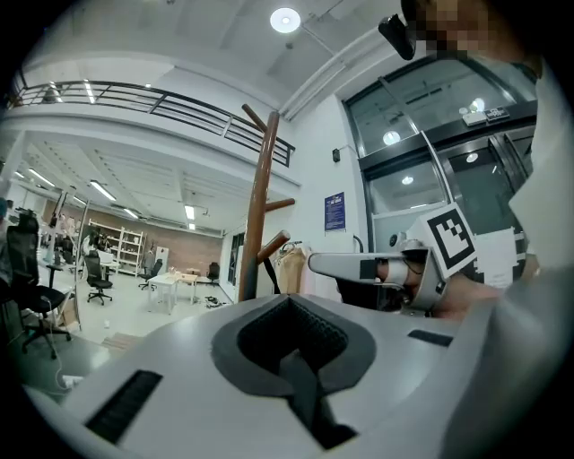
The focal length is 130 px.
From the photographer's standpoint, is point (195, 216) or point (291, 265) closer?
point (291, 265)

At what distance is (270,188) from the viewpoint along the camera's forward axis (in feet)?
6.75

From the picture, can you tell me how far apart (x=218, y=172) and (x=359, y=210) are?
1.85 m

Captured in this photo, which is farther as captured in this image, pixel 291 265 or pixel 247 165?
pixel 247 165

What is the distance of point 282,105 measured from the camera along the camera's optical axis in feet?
8.91

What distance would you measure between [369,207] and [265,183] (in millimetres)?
1726

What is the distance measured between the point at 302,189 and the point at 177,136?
203.2cm

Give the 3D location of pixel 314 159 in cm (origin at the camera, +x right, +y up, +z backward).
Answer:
(46.7, 119.5, -214.0)

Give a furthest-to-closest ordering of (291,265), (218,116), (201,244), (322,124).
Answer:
(201,244) → (322,124) → (218,116) → (291,265)

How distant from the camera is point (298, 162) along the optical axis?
8.279 ft

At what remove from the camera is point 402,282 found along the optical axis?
0.10 meters

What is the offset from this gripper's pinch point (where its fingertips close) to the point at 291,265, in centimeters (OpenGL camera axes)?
(3.3, -32.6, -124.8)

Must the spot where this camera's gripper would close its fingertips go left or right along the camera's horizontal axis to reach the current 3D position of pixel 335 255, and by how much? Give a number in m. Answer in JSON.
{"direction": "right", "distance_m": 0.047}

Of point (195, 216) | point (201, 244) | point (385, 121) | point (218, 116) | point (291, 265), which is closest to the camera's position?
point (291, 265)

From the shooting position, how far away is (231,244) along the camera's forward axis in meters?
6.14

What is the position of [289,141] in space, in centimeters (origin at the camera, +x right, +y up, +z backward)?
(5.2, 202.8, -280.4)

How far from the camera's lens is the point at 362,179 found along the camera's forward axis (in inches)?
65.25

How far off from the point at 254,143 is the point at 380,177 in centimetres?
217.3

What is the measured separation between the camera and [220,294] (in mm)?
4668

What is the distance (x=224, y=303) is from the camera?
12.648 feet

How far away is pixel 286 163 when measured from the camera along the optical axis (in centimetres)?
261.1

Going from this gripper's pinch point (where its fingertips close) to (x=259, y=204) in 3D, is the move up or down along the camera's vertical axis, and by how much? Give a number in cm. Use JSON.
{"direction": "up", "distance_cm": 10.2}

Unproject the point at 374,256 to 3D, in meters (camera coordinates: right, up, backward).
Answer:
(0.086, -0.028, -0.118)

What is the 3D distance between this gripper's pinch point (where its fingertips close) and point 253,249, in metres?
0.15

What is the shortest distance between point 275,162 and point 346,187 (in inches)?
48.25

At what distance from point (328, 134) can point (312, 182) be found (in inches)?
36.08

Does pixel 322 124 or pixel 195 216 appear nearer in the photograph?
pixel 322 124
